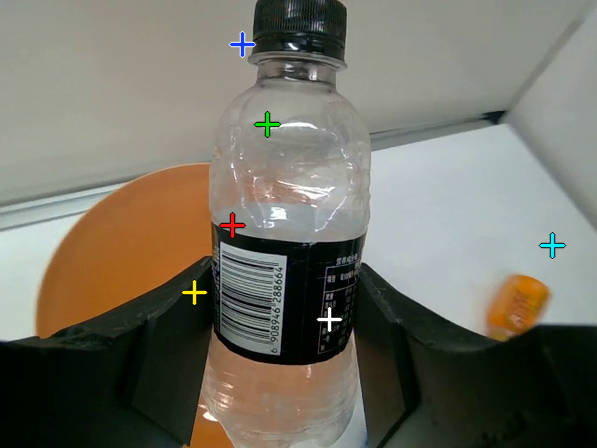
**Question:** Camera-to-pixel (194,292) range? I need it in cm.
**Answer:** approximately 11.3 centimetres

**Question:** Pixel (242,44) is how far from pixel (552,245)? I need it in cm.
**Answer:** approximately 59.3 centimetres

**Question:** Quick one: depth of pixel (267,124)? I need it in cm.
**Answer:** approximately 11.1 centimetres

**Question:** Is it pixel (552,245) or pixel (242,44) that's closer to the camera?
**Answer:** pixel (242,44)

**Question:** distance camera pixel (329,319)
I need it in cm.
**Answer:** approximately 11.7 centimetres

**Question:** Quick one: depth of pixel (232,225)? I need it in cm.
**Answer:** approximately 11.0 centimetres

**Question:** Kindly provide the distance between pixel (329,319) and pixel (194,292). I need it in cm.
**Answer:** approximately 4.3 centimetres

